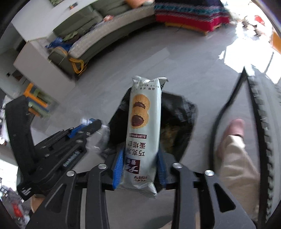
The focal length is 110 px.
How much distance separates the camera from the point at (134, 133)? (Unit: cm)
~10.6 cm
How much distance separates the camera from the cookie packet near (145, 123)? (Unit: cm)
~10.6 cm
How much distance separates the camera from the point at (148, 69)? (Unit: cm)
~83.5 cm
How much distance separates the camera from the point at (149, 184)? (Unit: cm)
~9.8 cm
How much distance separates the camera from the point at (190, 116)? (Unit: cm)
~33.4 cm
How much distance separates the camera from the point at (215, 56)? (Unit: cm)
~68.5 cm
